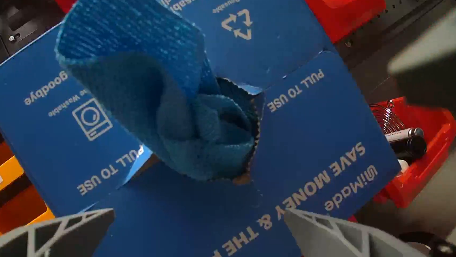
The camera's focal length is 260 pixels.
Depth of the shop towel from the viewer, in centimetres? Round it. Approximately 9 centimetres.
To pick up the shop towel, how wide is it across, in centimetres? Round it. That'd be about 4 centimetres.
